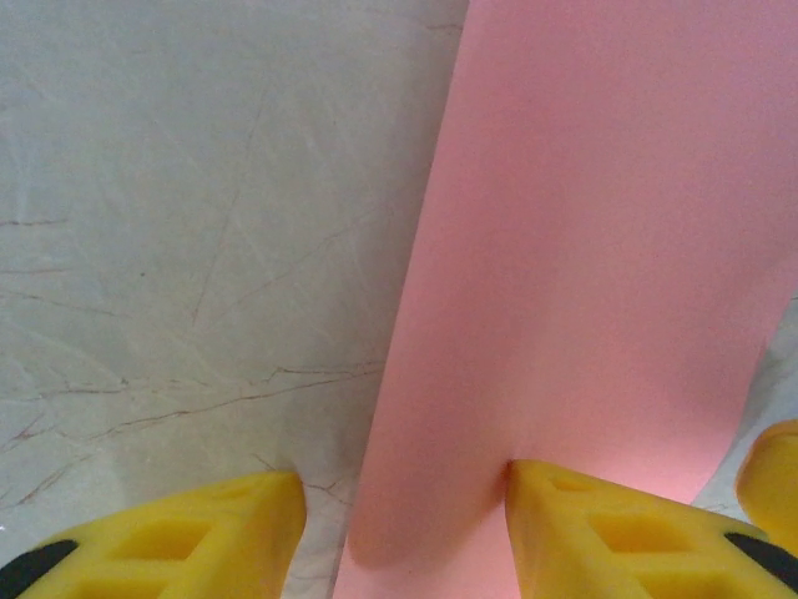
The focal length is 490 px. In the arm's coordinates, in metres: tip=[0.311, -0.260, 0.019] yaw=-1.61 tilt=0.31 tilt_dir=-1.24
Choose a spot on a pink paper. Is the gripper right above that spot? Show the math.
Pink paper: pixel (602, 277)
Spot straight below the gripper: (396, 486)
Offset right in the image ≈ 0.038 m
Offset up in the image ≈ 0.039 m
Image right, in the arm's axes = (cos(yaw), sin(yaw)) = (cos(-1.61), sin(-1.61)) = (-0.039, -0.999)
Image up, in the arm's axes = (-sin(yaw), cos(yaw)) = (0.999, -0.039)
Move = offset right × image right + offset up × image up = 0.038 × (-0.039, -0.999) + 0.039 × (0.999, -0.039) = (0.037, -0.039) m
Target = tip + move = (0.311, -0.260) + (0.037, -0.039) = (0.348, -0.299) m
Length of the move = √(0.037² + (-0.039)²) = 0.054 m
Lined up (within 0.02 m)? 0.054 ≥ 0.02, so no
